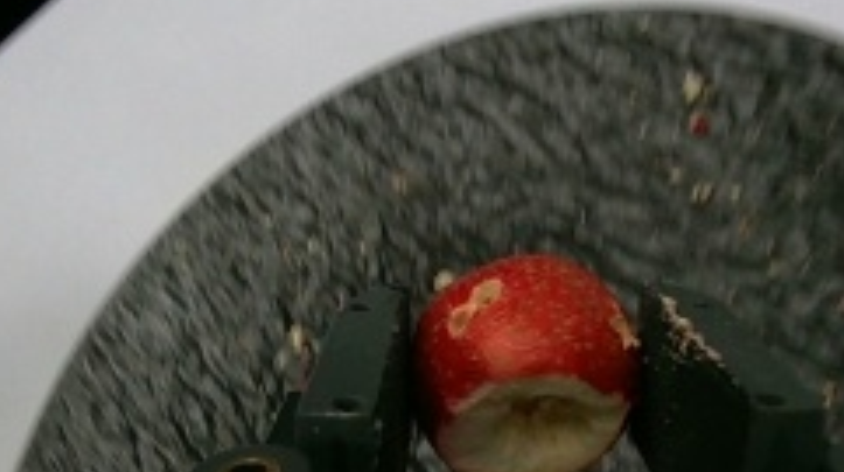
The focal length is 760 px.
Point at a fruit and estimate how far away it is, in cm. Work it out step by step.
Location: (527, 344)
Endpoints: (418, 370), (635, 370)
Apparent size = 635 - 418 = 217 px
Real size ≈ 2.7 cm
Distance from the camera = focal length * real size / apparent size = 760 * 2.7 / 217 = 9.5 cm
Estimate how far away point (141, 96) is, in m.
0.327
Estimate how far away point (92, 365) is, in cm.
19.0
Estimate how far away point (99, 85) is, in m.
0.354
